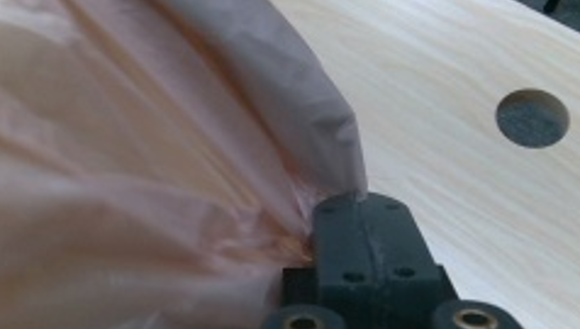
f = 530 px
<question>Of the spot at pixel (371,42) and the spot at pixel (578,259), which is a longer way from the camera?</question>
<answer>The spot at pixel (371,42) is more distant.</answer>
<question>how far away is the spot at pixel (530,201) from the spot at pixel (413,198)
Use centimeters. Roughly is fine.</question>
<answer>Estimated: 8 cm.</answer>
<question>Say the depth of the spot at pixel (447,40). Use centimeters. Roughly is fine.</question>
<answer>About 42 cm.</answer>
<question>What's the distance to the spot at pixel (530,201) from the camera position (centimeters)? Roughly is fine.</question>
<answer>Approximately 34 cm.</answer>
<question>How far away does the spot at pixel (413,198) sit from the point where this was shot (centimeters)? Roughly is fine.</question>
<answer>Maybe 36 cm.</answer>
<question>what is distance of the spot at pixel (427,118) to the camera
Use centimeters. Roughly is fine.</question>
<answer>Close to 39 cm.</answer>
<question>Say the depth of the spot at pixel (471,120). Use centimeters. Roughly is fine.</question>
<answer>About 38 cm from the camera.</answer>
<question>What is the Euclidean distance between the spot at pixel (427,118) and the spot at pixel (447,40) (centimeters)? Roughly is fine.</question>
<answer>Just about 7 cm.</answer>
